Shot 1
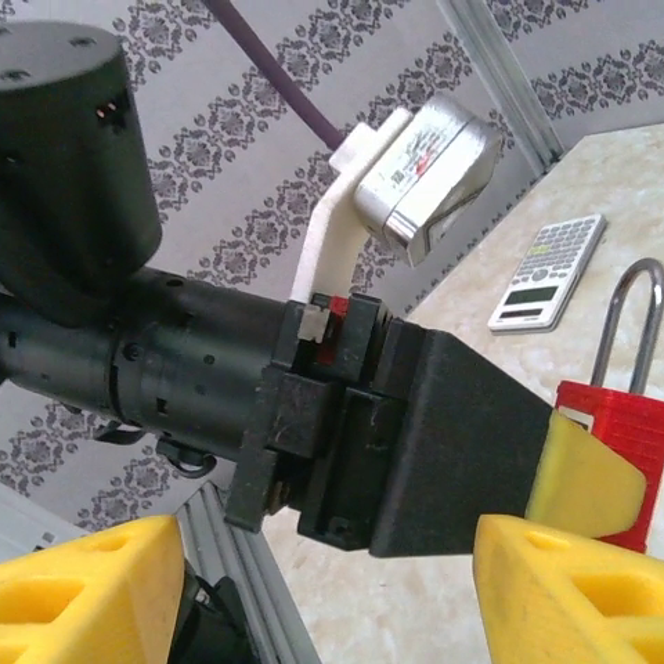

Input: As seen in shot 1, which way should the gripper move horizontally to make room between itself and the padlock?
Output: Left
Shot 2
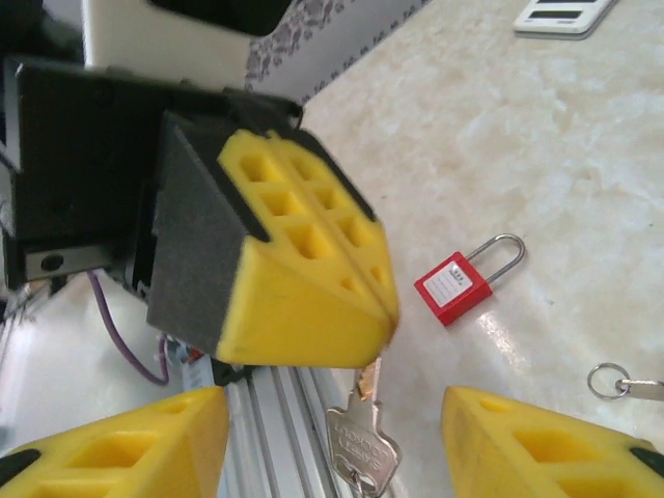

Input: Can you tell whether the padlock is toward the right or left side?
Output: Right
